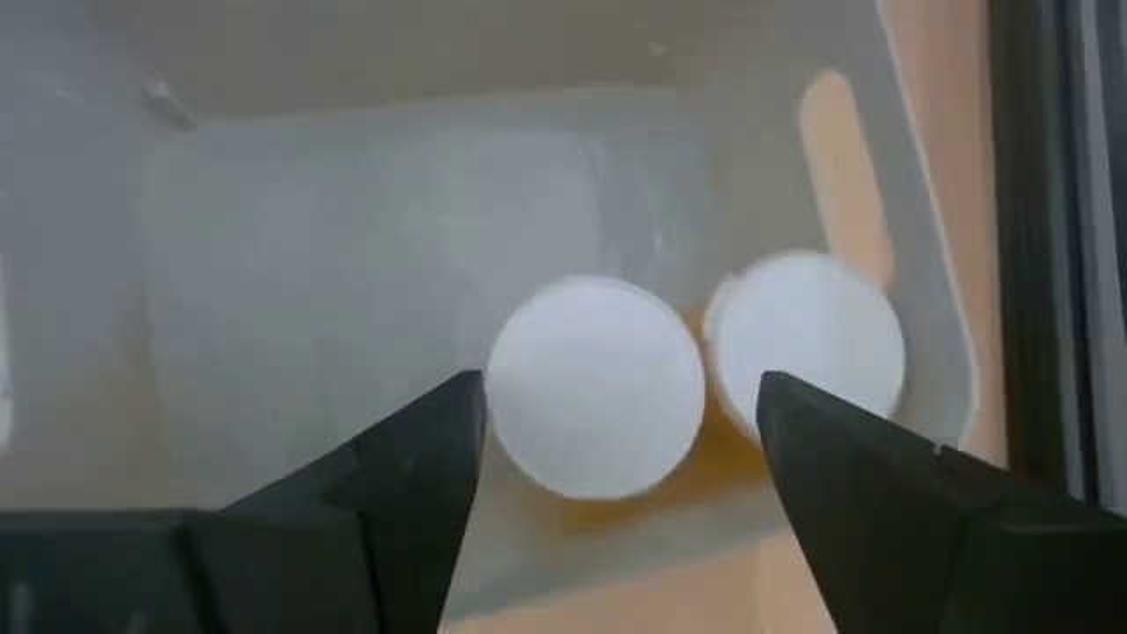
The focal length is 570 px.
[INFO] the white cap at pixel <596, 370>_width (millimeters): 46
